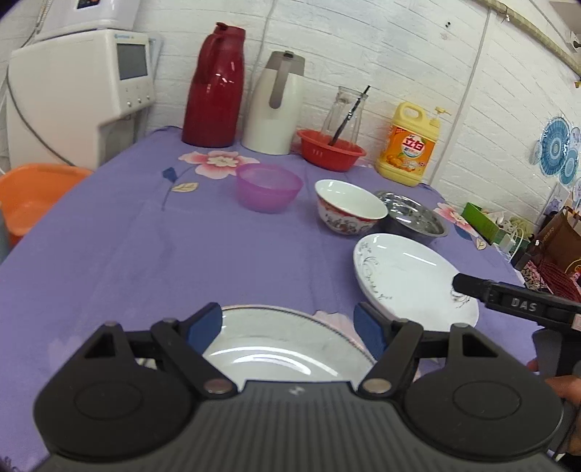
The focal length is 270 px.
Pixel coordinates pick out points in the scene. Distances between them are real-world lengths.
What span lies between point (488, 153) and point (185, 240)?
41.44 inches

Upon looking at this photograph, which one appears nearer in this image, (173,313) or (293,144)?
(173,313)

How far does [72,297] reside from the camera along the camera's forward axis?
0.174 metres

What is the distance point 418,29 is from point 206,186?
2.490ft

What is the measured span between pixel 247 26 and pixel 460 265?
0.760 m

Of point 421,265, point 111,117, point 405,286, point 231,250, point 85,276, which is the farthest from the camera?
point 111,117

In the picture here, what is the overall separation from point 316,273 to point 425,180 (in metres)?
0.752

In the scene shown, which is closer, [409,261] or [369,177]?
[409,261]

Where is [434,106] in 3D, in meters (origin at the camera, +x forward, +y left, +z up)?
(0.713, -0.430, 0.432)

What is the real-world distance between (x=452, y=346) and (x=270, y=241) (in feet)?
0.884

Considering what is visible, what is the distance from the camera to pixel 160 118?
661 millimetres

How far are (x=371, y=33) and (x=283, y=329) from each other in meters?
0.787

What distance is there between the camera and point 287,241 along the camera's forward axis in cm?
34.0

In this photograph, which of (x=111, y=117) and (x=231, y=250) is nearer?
(x=231, y=250)

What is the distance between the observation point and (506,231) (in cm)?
79.7

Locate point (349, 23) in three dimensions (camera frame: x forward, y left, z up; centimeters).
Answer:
(56.0, -13.8, 60.4)

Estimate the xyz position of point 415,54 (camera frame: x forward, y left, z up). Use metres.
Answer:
(0.614, -0.346, 0.561)

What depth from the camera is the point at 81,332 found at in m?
0.154

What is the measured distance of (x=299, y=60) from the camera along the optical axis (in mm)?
527

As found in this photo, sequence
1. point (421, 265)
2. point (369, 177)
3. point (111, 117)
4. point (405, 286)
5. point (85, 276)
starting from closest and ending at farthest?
point (85, 276) < point (405, 286) < point (421, 265) < point (111, 117) < point (369, 177)

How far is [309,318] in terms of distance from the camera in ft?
0.646

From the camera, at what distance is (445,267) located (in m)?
0.344

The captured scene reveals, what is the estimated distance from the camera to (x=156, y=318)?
195 millimetres
